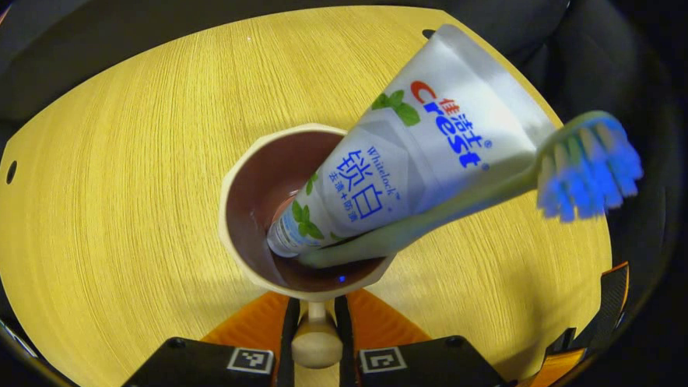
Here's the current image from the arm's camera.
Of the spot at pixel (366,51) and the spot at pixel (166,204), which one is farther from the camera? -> I think the spot at pixel (366,51).
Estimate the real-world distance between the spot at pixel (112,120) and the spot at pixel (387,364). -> Somewhere around 38.6 centimeters.
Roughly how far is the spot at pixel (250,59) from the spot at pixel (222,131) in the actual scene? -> Estimated: 12.5 centimeters.
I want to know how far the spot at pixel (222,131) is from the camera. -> It's about 22.0 centimeters away.
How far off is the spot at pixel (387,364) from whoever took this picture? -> The depth is 6.4 centimeters.
